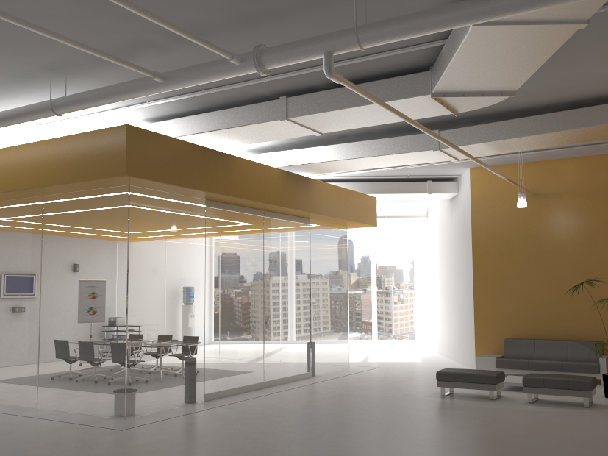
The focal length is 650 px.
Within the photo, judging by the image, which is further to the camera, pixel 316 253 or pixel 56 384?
pixel 316 253

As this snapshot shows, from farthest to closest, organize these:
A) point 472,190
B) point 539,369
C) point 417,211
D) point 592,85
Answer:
point 417,211 > point 472,190 > point 539,369 > point 592,85

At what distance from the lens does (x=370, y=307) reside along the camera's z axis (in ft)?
73.5

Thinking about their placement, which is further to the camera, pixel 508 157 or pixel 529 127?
pixel 508 157

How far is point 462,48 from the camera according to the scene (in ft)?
21.1

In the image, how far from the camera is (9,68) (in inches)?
315

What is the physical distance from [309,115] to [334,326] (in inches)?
264

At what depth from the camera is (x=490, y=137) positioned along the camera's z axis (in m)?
10.1

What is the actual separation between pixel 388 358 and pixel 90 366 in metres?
9.53

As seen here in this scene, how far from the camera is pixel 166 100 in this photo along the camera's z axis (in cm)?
927

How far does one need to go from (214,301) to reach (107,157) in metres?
3.19

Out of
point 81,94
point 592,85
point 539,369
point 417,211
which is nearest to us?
point 81,94

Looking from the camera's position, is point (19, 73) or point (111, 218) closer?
point (19, 73)

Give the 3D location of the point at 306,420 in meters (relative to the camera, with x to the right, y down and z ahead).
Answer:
(0.04, 2.62, 8.87)

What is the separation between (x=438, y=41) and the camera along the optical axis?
7228mm

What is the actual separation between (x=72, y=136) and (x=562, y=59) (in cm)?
655

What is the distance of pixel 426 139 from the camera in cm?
1061

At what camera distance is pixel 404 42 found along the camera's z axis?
23.9 ft

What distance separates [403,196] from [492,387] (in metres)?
6.74

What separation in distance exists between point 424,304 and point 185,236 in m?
12.0

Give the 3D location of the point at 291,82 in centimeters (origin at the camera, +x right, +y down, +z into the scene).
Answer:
(-17, -192, 865)

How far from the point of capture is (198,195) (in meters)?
10.3

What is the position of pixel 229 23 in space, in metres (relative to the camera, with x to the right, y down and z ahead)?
(-0.77, -2.11, 6.73)
